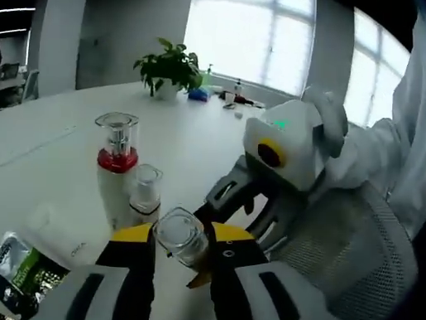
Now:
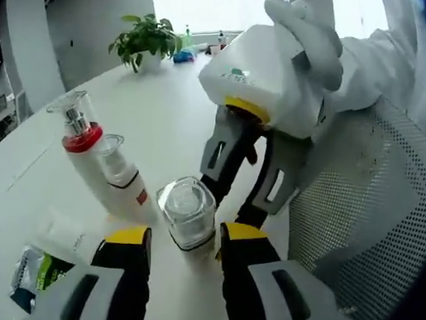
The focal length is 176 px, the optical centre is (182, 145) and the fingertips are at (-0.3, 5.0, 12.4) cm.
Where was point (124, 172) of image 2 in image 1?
[151, 202]
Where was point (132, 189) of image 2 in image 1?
[152, 218]
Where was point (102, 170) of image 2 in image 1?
[130, 193]
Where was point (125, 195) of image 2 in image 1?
[143, 221]
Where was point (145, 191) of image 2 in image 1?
[157, 221]
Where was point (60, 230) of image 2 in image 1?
[56, 231]
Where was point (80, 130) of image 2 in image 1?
[119, 151]
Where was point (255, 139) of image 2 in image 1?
[256, 194]
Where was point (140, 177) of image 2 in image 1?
[159, 208]
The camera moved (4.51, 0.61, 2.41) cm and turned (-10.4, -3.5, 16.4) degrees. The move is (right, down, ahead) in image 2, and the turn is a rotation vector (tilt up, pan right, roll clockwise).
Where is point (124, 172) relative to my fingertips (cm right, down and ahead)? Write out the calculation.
Same point in image 1: (151, 202)
Lens distortion: small
Without the rotation = (151, 202) rotated by (10.4, 3.5, -16.4) degrees = (175, 173)
Disparity in x = 175 - 124 = 51 px
Pixels from centre = 175 - 182 = -7 px
Depth = (focal length * move right - pixels from centre * move ahead) / disparity = (176 * 4.51 - (-7) * 2.41) / 51 = (793.76 - (-16.87)) / 51 = 810.63 / 51 = 15.9 cm
Right of the camera ≈ -5.5 cm
Down from the camera ≈ 2.5 cm
From the fingertips = (right, down, depth) - fingertips = (-5.5, 2.5, 15.9) - (-0.3, 5.0, 12.4) = (-5.2, -2.5, 3.5) cm
Would closing now pinch that exact spot? no
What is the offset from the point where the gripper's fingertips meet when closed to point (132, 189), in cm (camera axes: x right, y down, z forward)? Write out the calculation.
Same point in image 1: (152, 218)
Lens distortion: small
Without the rotation = (152, 218) rotated by (10.4, 3.5, -16.4) degrees = (180, 186)
Disparity in x = 180 - 132 = 48 px
Pixels from centre = 180 - 182 = -2 px
Depth = (focal length * move right - pixels from centre * move ahead) / disparity = (176 * 4.51 - (-2) * 2.41) / 48 = (793.76 - (-4.82)) / 48 = 798.58 / 48 = 16.6 cm
Right of the camera ≈ -4.9 cm
Down from the camera ≈ 4.4 cm
From the fingertips = (right, down, depth) - fingertips = (-4.9, 4.4, 16.6) - (-0.3, 5.0, 12.4) = (-4.6, -0.6, 4.2) cm
Would closing now pinch that exact spot? no
